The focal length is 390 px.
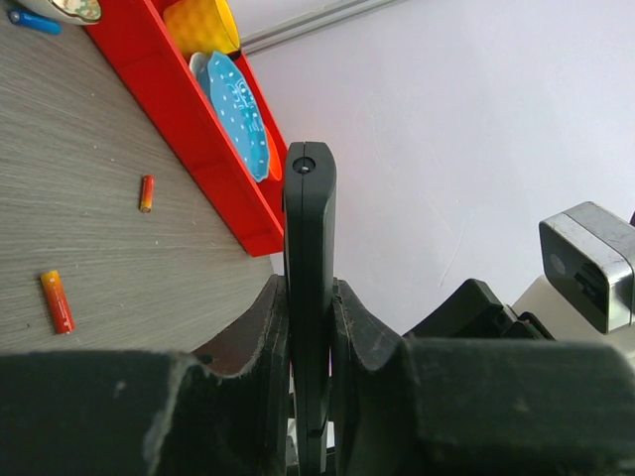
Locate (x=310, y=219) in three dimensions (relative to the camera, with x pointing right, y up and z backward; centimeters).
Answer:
(-0.2, 0.5, -9.1)

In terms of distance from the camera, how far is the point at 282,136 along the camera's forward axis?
0.83 m

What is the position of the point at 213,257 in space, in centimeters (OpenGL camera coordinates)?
(-14.0, -2.3, -52.1)

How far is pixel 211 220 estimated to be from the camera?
54.8 centimetres

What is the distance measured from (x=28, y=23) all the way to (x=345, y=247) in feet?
1.97

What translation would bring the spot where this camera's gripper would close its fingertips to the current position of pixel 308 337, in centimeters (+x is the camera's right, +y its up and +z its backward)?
(0.0, -1.0, 3.6)

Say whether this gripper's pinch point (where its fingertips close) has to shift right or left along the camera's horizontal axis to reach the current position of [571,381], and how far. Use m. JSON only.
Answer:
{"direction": "right", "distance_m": 0.025}

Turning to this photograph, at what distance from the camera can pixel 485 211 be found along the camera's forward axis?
75.1 centimetres

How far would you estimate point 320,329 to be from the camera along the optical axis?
11.2 centimetres

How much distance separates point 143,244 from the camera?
0.38 meters

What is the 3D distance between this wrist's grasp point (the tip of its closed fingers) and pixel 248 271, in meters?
0.50

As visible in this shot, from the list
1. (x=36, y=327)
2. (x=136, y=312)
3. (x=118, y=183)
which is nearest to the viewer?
(x=36, y=327)

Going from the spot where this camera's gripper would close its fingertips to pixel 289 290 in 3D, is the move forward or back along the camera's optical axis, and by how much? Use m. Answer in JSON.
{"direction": "back", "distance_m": 0.045}

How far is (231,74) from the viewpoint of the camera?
609 mm

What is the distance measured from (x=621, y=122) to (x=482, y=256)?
347 millimetres

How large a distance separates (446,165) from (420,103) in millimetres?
136

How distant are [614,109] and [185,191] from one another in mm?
769

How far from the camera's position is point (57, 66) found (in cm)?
32.8

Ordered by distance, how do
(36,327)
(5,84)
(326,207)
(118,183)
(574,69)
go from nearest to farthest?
(326,207), (36,327), (5,84), (118,183), (574,69)

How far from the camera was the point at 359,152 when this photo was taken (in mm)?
802

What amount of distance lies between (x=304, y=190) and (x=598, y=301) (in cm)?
13.2

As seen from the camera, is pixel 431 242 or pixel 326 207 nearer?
pixel 326 207

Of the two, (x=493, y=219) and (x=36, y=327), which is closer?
(x=36, y=327)

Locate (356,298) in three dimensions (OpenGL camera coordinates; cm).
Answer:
(1.1, -1.8, -11.6)

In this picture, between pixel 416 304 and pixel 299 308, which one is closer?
pixel 299 308

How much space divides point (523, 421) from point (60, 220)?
0.33 metres

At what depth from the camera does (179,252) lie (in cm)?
44.0
